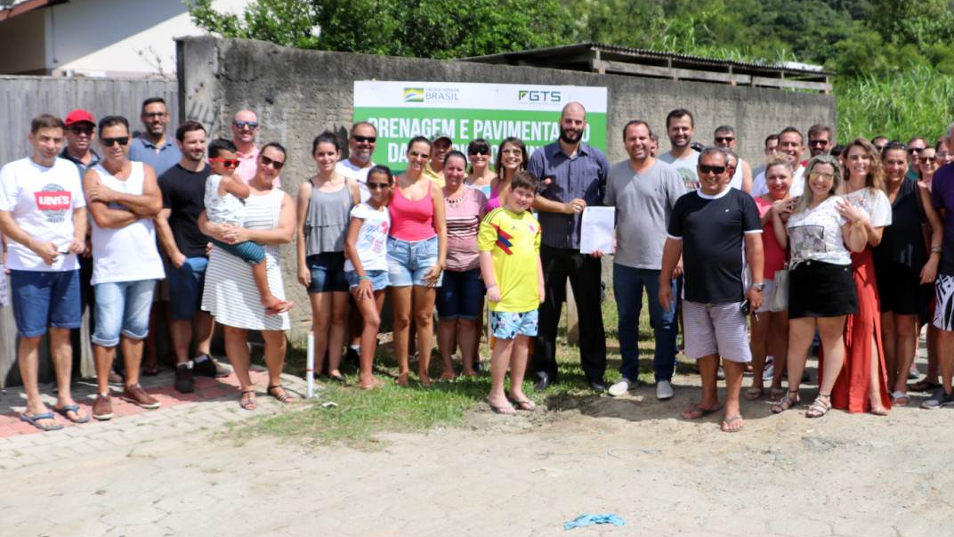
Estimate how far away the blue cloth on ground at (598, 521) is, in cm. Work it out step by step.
Edge pixels: (564, 523), (624, 519)
True span ≈ 30.2 cm
Span in the image = sqrt((624 - 564)^2 + (523 - 519)^2) = 60 px
Focal length ≈ 1000 px
Depth = focal length * true span / span in the image = 1000 * 30.2 / 60 = 503.3 cm
